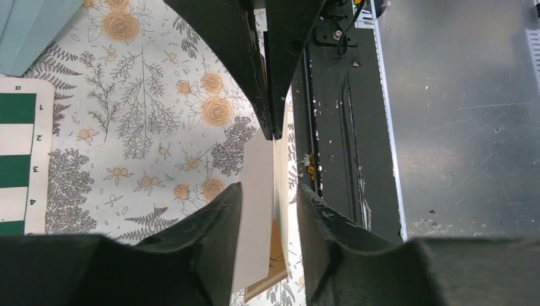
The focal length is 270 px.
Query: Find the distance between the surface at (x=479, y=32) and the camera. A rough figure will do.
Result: 51 centimetres, roughly.
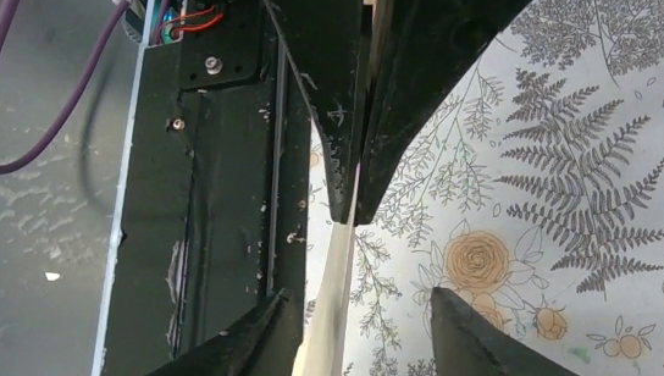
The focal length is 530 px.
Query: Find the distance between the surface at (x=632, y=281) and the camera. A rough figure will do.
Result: 29 centimetres, roughly.
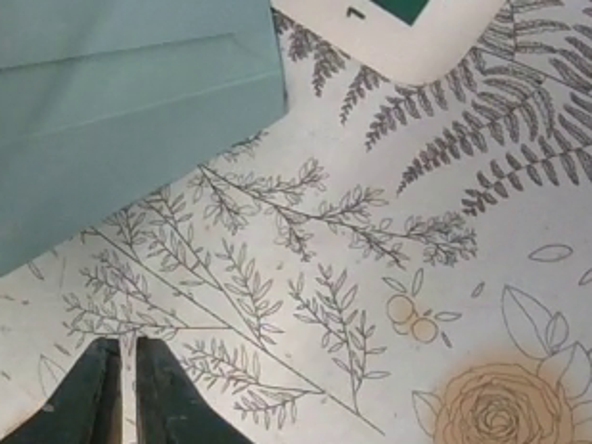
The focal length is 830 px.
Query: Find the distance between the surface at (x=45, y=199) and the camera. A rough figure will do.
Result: 31 centimetres, roughly.
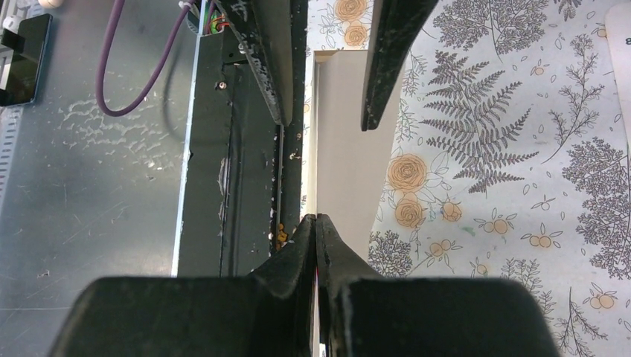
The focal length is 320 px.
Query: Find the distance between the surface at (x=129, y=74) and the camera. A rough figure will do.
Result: 47 centimetres, roughly.
